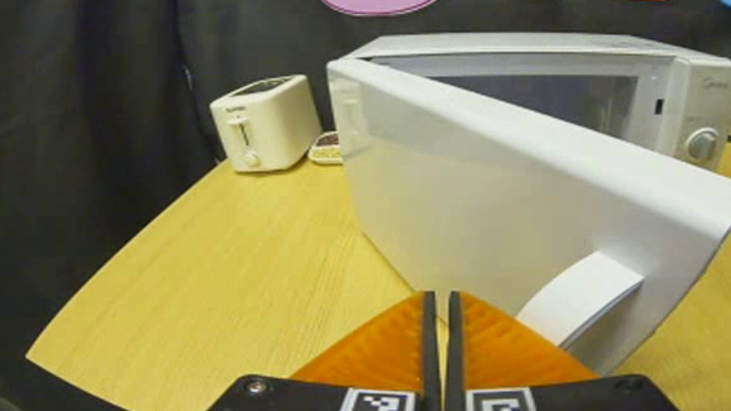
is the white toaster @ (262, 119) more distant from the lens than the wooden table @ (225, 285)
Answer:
yes
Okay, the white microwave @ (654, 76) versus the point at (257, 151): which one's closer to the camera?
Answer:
The white microwave @ (654, 76), I think.
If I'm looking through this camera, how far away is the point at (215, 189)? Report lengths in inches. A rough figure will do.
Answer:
Approximately 25 inches.
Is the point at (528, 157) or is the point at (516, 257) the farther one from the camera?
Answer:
My answer is the point at (516, 257).
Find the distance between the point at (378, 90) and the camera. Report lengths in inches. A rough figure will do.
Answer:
The camera is 10 inches from the point at (378, 90).
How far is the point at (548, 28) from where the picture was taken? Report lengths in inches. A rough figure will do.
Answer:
Estimated at 25 inches.
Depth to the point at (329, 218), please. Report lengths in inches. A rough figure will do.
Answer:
About 20 inches from the camera.
